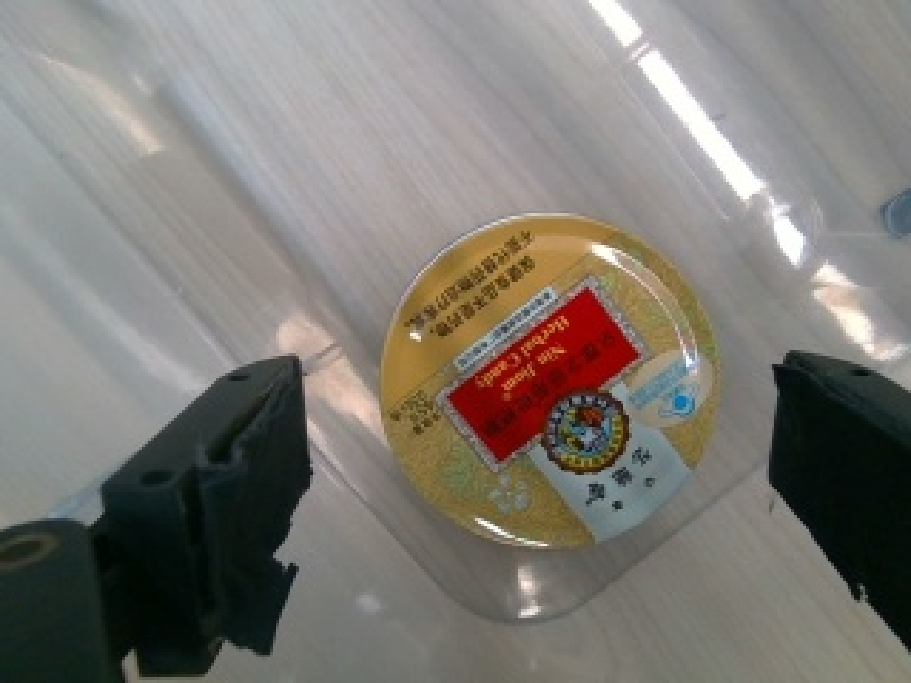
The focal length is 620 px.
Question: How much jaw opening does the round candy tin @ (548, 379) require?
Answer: Approx. 0.068 meters.

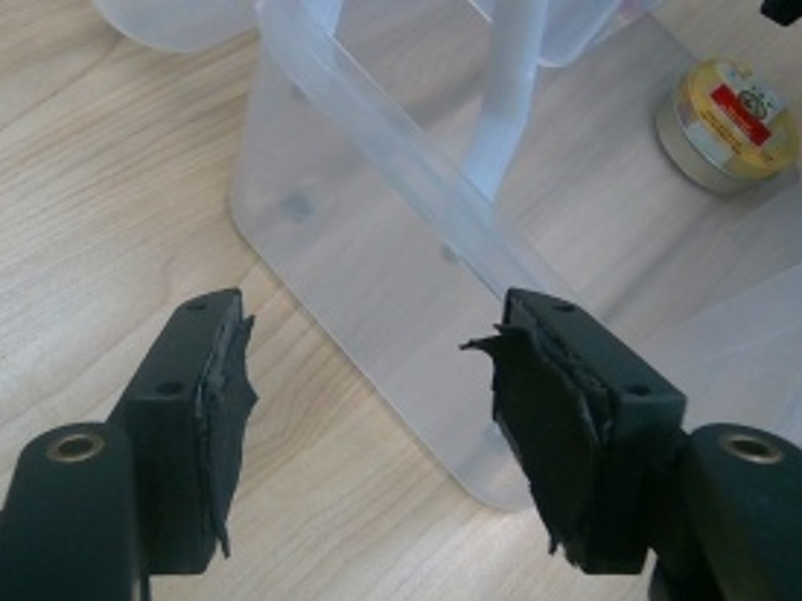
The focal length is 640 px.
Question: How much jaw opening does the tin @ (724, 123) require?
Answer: Approx. 0.065 meters.

